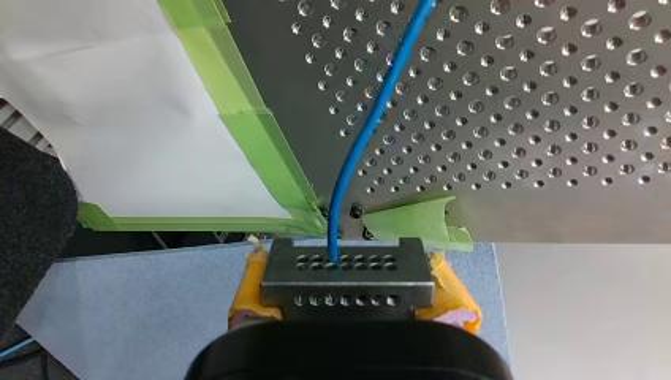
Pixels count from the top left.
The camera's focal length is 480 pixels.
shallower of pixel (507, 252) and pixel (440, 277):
Pixel (440, 277)
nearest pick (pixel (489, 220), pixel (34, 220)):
Pixel (489, 220)
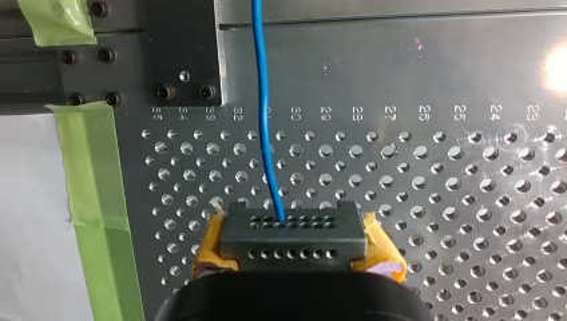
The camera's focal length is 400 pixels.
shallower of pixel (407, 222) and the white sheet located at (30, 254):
Pixel (407, 222)
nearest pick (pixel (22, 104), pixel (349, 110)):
Pixel (349, 110)
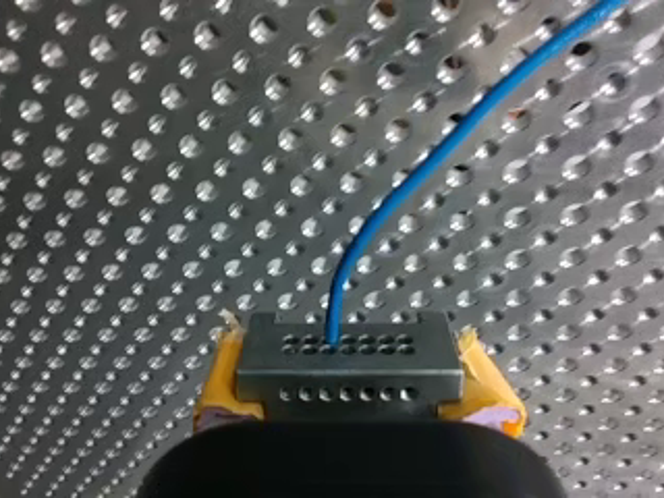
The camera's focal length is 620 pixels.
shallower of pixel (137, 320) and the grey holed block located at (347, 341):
The grey holed block located at (347, 341)
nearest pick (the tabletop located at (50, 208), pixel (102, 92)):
Pixel (102, 92)
